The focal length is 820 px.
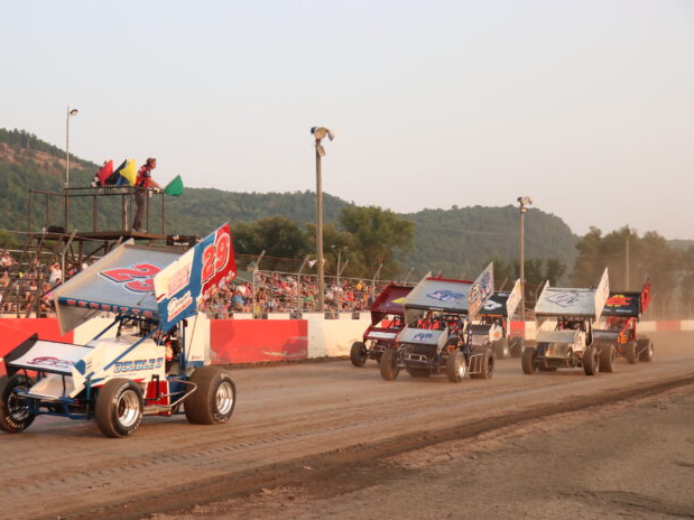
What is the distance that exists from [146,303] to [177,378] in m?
1.39

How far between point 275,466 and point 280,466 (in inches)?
2.3

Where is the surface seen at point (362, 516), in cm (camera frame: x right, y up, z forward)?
(12, -201, 643)

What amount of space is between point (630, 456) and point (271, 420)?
493 centimetres

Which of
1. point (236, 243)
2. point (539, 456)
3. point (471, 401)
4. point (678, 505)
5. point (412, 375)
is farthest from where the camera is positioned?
point (236, 243)

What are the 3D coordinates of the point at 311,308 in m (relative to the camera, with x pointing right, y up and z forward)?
(-1.38, -1.88, 31.48)

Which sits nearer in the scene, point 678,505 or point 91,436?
point 678,505

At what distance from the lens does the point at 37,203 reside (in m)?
77.7

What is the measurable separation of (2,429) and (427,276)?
12.4 metres

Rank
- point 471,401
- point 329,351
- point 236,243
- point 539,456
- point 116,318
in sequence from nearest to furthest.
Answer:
1. point 539,456
2. point 116,318
3. point 471,401
4. point 329,351
5. point 236,243

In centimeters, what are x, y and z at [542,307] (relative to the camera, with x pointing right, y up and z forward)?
(549, -134, 2311)

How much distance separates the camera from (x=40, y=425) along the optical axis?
11.0 metres

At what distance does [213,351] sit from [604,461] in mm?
14190

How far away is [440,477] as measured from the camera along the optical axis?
7992 mm

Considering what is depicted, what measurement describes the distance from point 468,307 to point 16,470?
12919 mm

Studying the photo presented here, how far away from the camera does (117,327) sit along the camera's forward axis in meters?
11.2

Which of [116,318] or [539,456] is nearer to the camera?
[539,456]

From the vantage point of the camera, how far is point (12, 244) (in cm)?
3581

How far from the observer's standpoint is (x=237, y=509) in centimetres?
661

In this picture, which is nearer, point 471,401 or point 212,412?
point 212,412

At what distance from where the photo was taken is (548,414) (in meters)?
13.1

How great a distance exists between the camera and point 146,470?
8.05m

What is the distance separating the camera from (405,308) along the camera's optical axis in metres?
19.9
